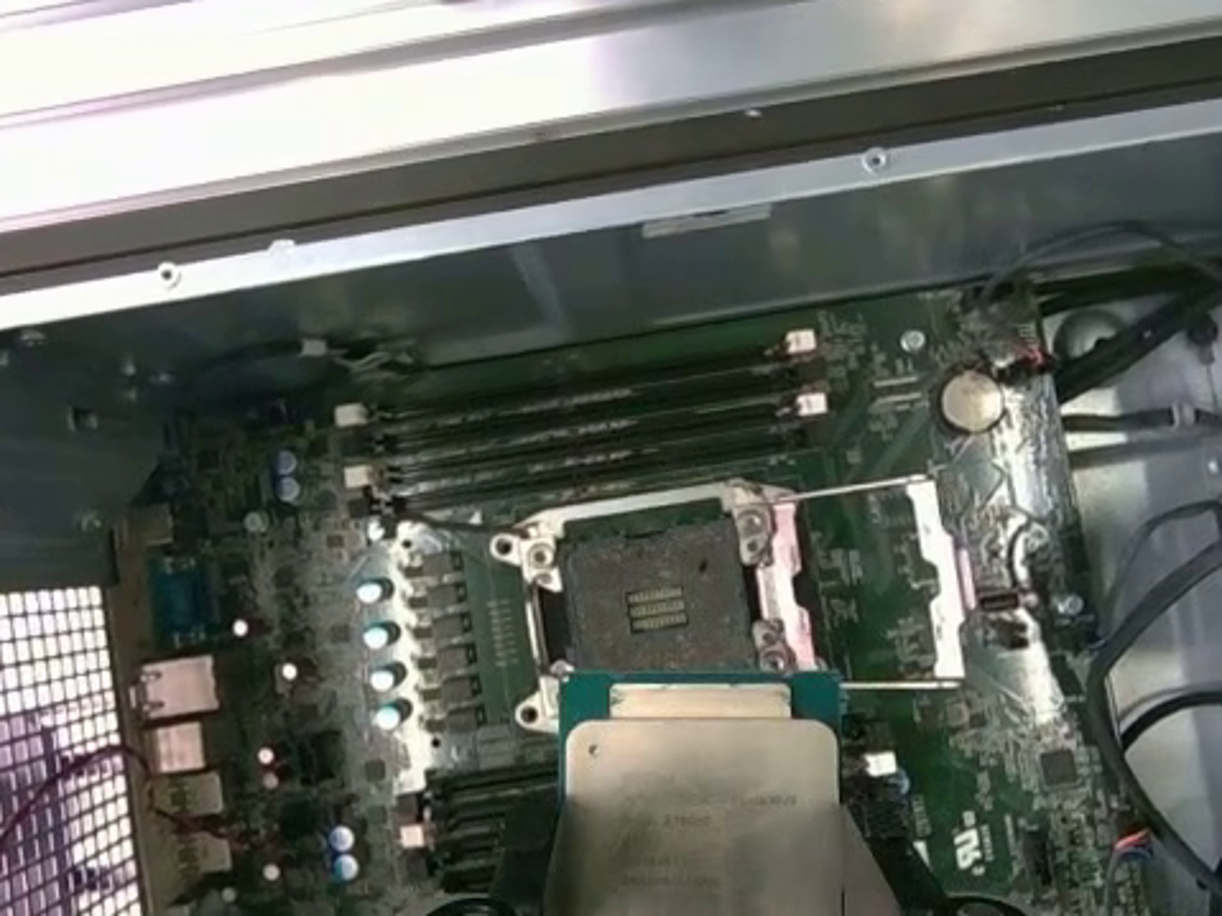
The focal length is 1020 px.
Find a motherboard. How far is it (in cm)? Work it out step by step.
Location: (378, 560)
Edge pixels: (132, 696), (1088, 610)
Span in the image = √((1088 - 132)² + (696 - 610)²) = 960 px
True span ≈ 30.3 cm
Distance = focal length · true span / span in the image = 1020 · 30.3 / 960 = 32.2 cm
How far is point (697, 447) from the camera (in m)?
0.337
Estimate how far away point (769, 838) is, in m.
0.156
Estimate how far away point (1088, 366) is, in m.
0.347
